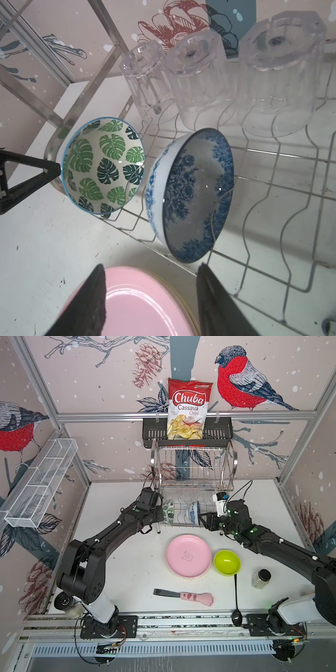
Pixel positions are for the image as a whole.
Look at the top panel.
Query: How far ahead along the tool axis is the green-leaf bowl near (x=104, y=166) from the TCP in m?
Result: Roughly 0.20m.
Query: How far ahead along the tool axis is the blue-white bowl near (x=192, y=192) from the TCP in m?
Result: Roughly 0.13m.
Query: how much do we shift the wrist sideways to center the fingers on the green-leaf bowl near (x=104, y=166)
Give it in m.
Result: 0.07m to the left.
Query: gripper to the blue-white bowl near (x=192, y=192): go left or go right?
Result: Right.
